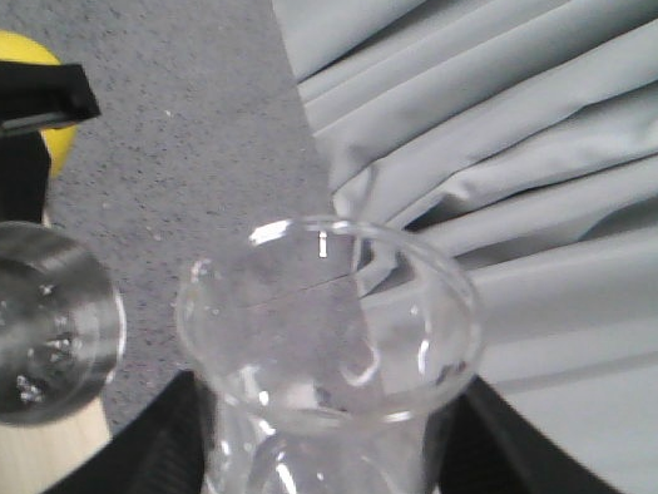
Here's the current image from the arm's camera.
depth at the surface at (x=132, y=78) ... 0.440 m
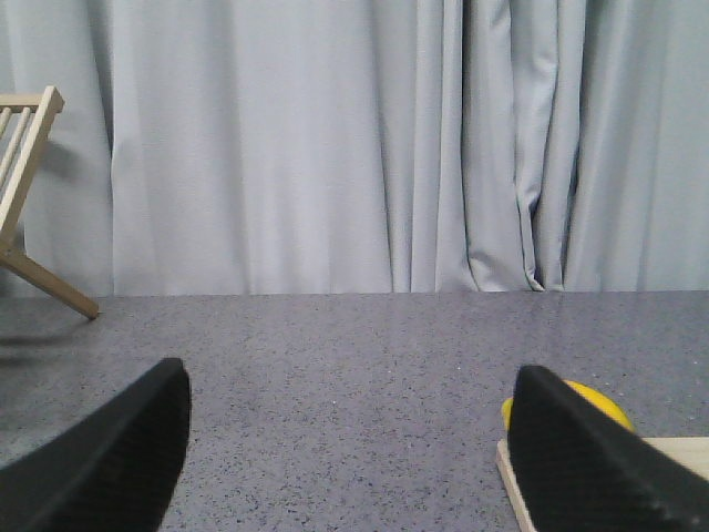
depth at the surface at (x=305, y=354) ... 0.598 m
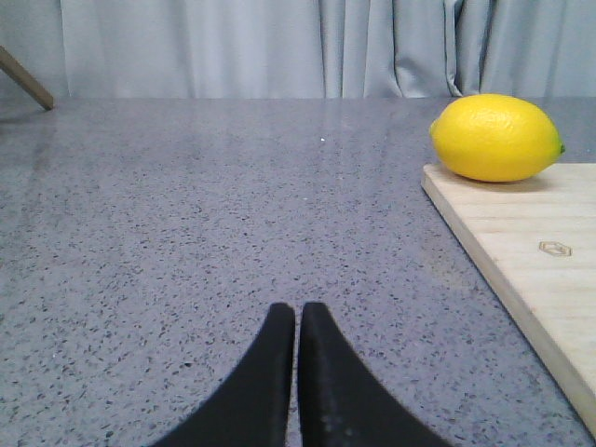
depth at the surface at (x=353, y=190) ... 0.387 m
